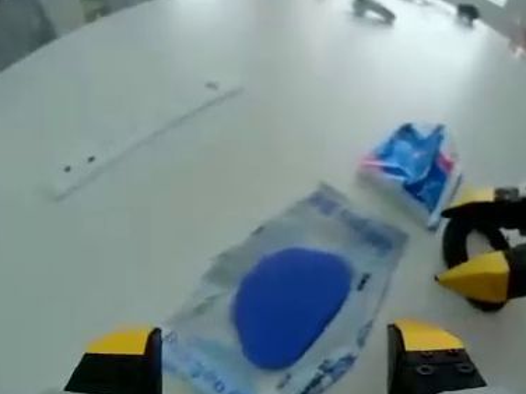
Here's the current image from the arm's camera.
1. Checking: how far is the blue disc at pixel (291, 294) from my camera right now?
The depth is 22.7 centimeters.
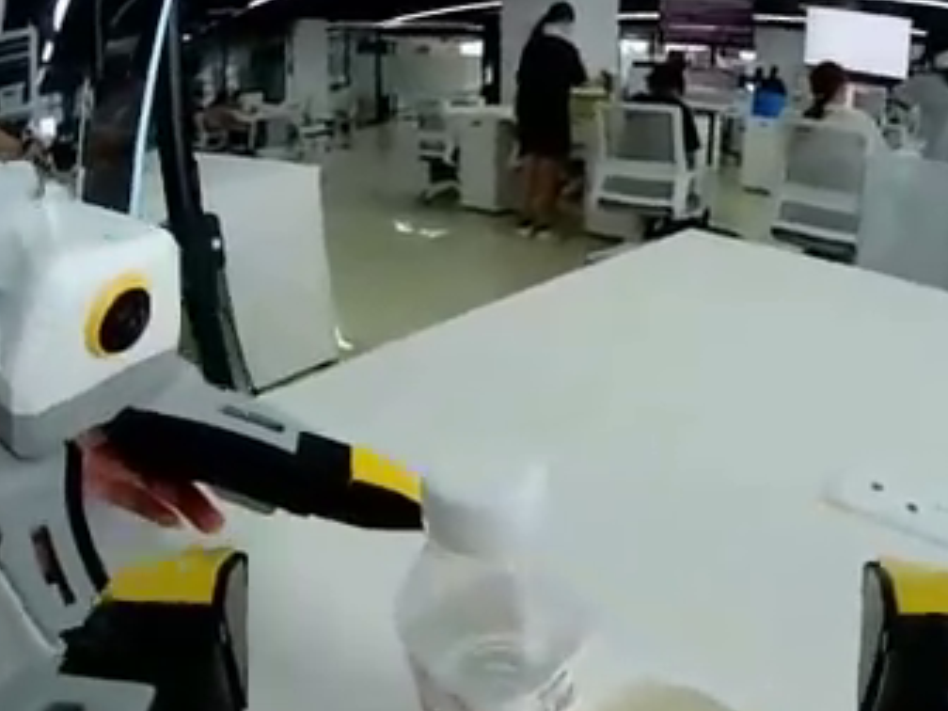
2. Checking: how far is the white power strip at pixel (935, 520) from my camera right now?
The depth is 34.1 centimeters.
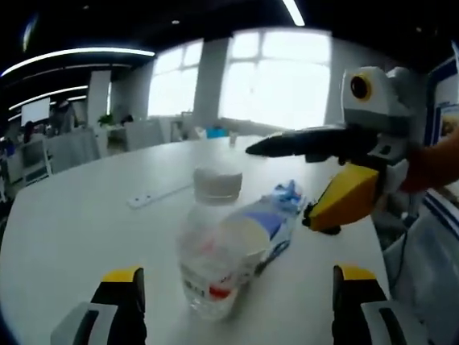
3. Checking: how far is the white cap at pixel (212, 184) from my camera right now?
The depth is 10.5 centimeters.
